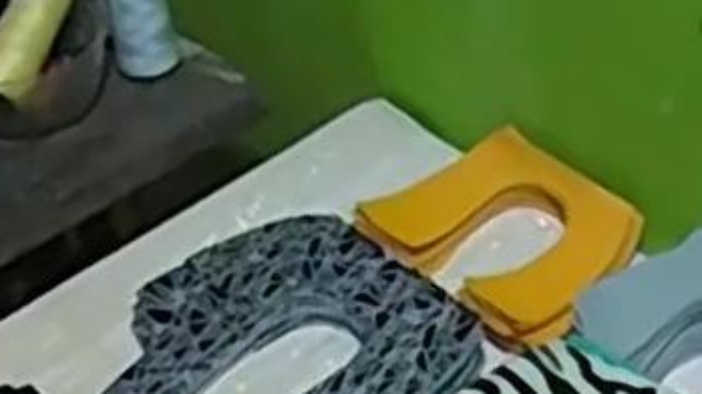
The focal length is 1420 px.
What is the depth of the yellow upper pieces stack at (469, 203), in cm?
86.3
